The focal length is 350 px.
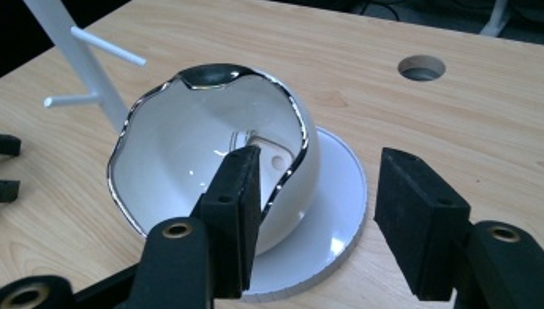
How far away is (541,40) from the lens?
1.345 m

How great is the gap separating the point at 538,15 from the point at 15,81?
1880 mm

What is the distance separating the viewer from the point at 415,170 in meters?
0.087

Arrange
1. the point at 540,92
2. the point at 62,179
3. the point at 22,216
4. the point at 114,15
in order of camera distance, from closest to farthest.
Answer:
the point at 540,92
the point at 22,216
the point at 62,179
the point at 114,15

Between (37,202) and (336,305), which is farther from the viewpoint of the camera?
(37,202)

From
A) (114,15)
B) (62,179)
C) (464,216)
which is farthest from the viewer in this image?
(114,15)

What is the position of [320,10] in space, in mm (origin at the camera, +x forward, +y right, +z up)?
(493, 70, 206)

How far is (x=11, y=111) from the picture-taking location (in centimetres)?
46.7

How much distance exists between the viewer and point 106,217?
0.315 metres

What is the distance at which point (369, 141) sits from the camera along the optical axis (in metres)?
0.313

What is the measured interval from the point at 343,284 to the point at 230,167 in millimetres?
174

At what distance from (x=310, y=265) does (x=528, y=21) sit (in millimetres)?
1759

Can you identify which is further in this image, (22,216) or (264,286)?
(22,216)

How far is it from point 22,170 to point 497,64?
518 mm

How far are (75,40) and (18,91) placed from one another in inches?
12.67

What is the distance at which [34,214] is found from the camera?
1.100ft

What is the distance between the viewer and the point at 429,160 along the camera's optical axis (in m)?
0.285

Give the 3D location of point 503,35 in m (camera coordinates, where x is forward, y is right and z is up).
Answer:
(1.408, 0.986, 0.505)

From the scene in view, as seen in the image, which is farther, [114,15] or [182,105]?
[114,15]

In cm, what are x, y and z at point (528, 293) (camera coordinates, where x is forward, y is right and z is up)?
(5.1, 4.1, -2.2)

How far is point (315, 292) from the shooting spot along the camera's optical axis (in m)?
0.232

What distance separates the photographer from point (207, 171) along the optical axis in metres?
0.272

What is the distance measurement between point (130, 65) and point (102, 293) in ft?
1.562
